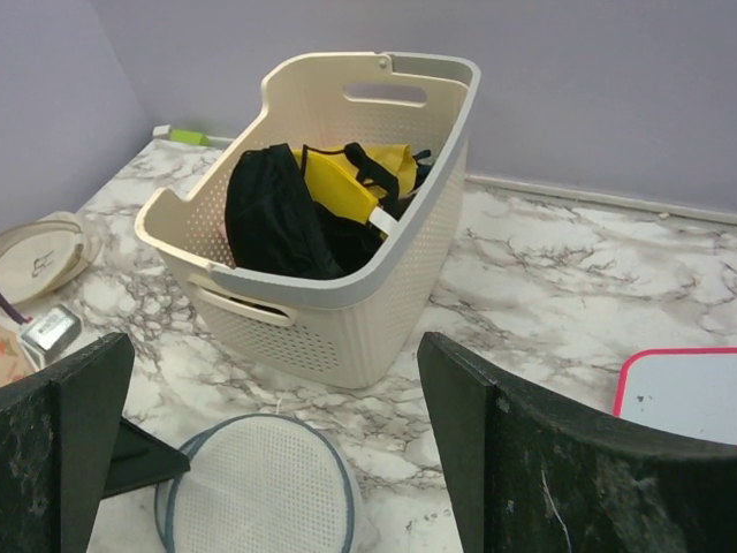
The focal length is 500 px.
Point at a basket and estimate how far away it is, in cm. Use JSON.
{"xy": [323, 328], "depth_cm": 44.7}
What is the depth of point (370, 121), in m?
0.674
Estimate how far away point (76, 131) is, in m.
0.893
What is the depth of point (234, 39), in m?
0.765
